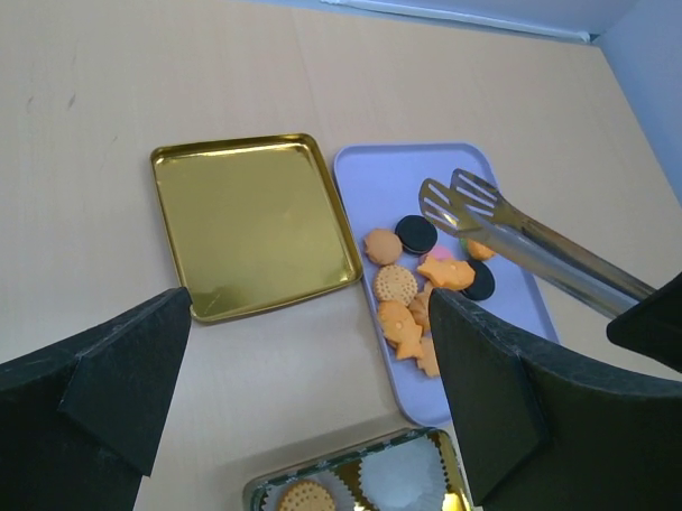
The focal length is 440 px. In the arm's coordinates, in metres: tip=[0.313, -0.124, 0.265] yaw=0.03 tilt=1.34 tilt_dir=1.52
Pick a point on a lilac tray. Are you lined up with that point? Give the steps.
Lilac tray: at (379, 177)
Going straight down, the gripper lands at: (221, 389)
Error right in the image ≈ 0.156 m
Error up in the image ≈ 0.237 m
Image right, in the arm's axes = (cos(yaw), sin(yaw)) = (cos(0.03), sin(0.03)) = (1.000, 0.030)
Image up, in the arm's axes = (-sin(yaw), cos(yaw)) = (-0.030, 1.000)
Move = error right * image right + error up * image up = 0.156 * (1.000, 0.030) + 0.237 * (-0.030, 1.000) = (0.149, 0.242) m
Goal = tip + move = (0.313, -0.124) + (0.149, 0.242) = (0.462, 0.118) m
Length of the move = sqrt(0.149^2 + 0.242^2) = 0.284 m
Lined up (within 0.02 m)? 0.284 >= 0.02, so no
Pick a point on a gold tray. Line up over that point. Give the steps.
Gold tray: at (259, 231)
Going straight down, the gripper lands at: (221, 389)
Error right in the image ≈ 0.022 m
Error up in the image ≈ 0.148 m
Image right, in the arm's axes = (cos(yaw), sin(yaw)) = (cos(0.03), sin(0.03)) = (1.000, 0.030)
Image up, in the arm's axes = (-sin(yaw), cos(yaw)) = (-0.030, 1.000)
Move = error right * image right + error up * image up = 0.022 * (1.000, 0.030) + 0.148 * (-0.030, 1.000) = (0.018, 0.149) m
Goal = tip + move = (0.313, -0.124) + (0.018, 0.149) = (0.331, 0.025) m
Length of the move = sqrt(0.018^2 + 0.149^2) = 0.150 m
Lined up to begin with (within 0.02 m)? 0.150 >= 0.02, so no
